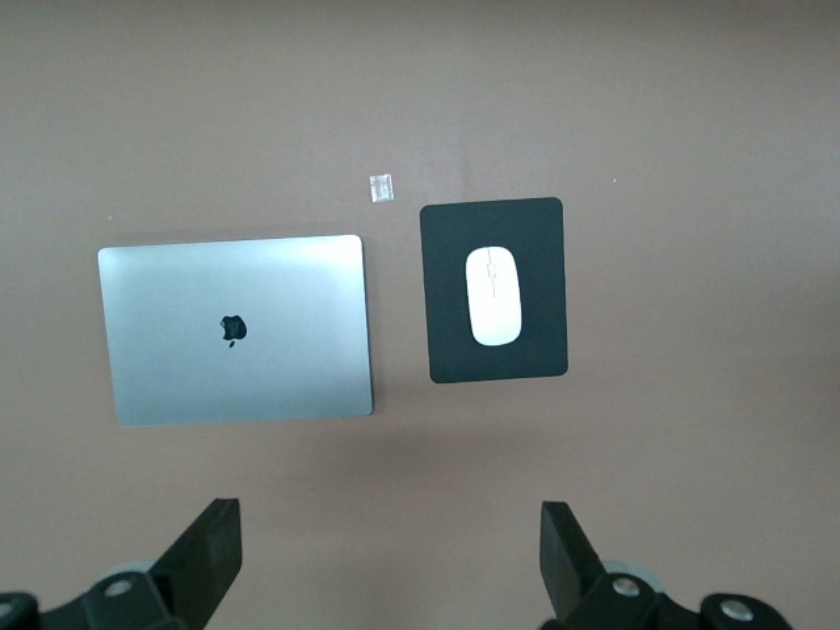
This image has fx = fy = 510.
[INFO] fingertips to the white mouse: Right: 86 mm, then up: 88 mm, then forward: 421 mm.
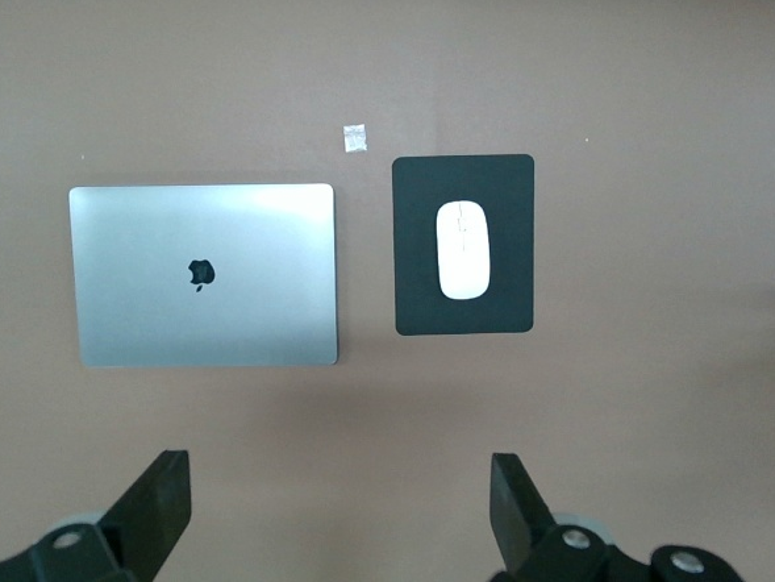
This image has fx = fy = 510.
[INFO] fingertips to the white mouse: Right: 110 mm, then up: 83 mm, then forward: 424 mm.
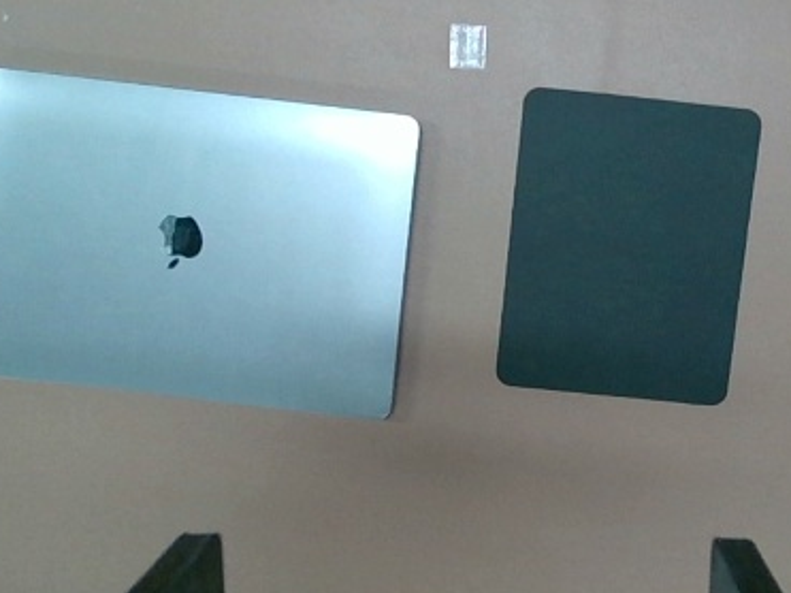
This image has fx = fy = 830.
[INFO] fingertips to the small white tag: Left: 26 mm, then up: 167 mm, then forward: 412 mm.
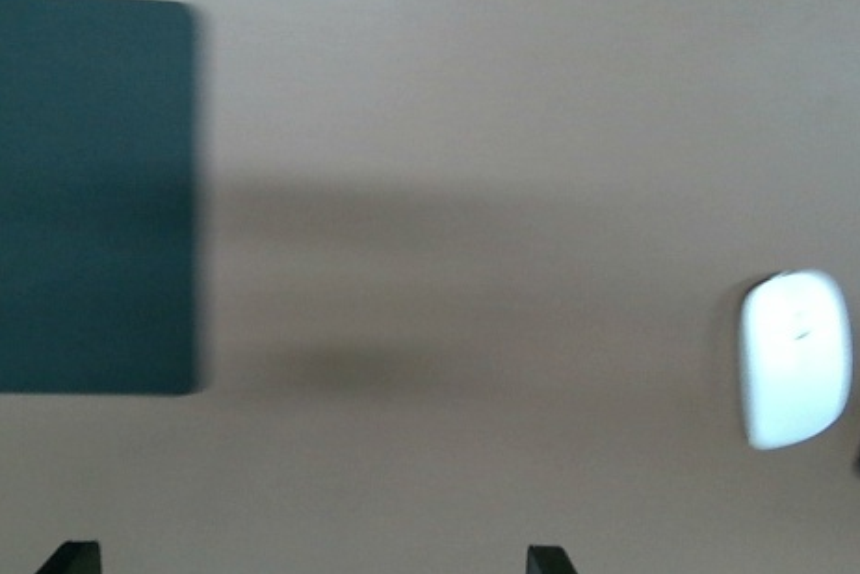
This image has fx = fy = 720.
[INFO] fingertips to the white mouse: Right: 266 mm, then up: 12 mm, then forward: 260 mm.
